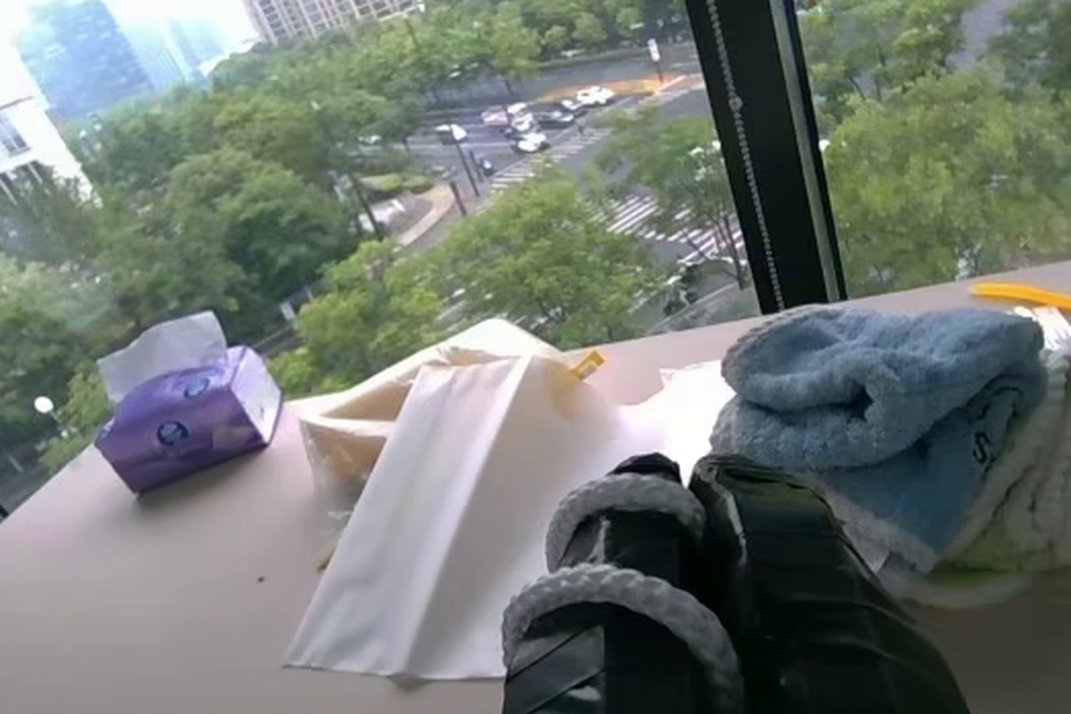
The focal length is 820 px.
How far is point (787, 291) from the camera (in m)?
0.80
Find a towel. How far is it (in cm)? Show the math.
Location: (895, 408)
Edge pixels: (771, 322), (996, 461)
Span in the image = √((996 - 771)² + (461 - 322)²) = 264 px
True span ≈ 10.0 cm
Depth = focal length × true span / span in the image = 820 × 10.0 / 264 = 31.1 cm
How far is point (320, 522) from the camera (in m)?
0.49
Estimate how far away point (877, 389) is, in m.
0.29
